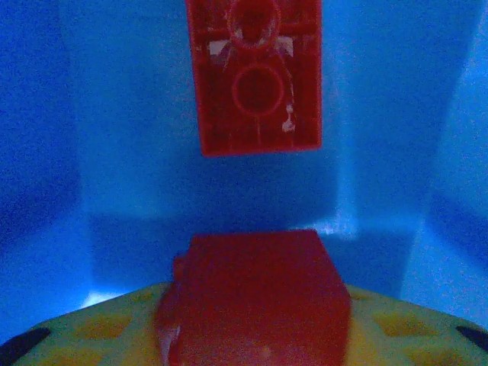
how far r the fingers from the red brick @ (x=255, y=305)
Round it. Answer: 1 in.
